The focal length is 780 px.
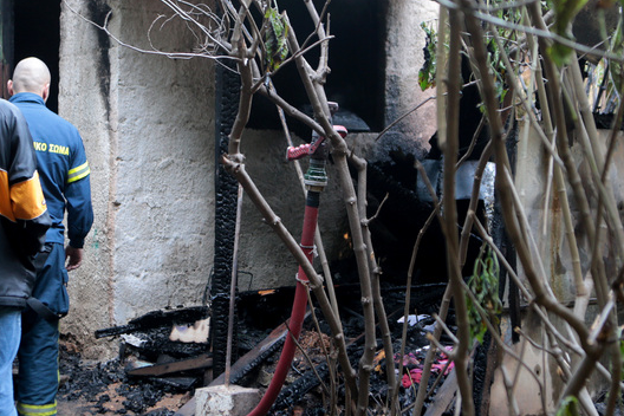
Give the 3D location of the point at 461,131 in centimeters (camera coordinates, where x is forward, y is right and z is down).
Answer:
(560, 106, -54)

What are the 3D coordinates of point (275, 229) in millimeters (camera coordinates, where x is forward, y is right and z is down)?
(3102, -144, 87)

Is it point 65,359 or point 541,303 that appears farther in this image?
point 65,359

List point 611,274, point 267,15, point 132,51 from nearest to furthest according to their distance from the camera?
point 267,15 → point 611,274 → point 132,51

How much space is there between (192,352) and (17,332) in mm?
2401

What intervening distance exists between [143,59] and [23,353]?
229 centimetres

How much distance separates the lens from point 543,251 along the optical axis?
365 cm

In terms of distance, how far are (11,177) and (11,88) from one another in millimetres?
1647

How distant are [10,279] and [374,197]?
11.8 ft

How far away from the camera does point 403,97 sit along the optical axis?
21.8 ft

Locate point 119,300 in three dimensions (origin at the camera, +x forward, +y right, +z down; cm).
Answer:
(540, -134, 65)

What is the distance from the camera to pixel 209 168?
5.90 m

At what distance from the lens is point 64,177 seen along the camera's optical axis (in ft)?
13.8

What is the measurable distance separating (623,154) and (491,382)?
5.34ft

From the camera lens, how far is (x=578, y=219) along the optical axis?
13.5 ft

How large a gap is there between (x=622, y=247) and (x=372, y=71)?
5.15 m

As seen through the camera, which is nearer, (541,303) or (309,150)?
(541,303)

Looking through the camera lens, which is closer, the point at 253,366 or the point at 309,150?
the point at 309,150

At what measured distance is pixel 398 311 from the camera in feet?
18.6

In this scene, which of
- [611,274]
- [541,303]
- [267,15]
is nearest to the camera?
[541,303]

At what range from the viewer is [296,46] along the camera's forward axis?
9.52ft

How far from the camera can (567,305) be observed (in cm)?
423

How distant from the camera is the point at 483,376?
3.96m
